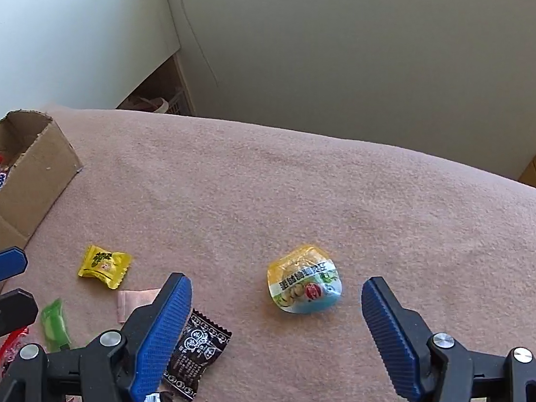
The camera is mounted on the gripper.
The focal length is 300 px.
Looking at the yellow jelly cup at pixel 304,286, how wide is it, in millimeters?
Somewhere near 41 millimeters.

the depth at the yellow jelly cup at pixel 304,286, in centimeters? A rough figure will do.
Depth: 16 centimeters.

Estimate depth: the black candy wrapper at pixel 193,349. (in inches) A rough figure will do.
Close to 6 inches.

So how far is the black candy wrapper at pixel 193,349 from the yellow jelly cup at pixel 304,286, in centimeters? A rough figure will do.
It comes to 7 centimeters.

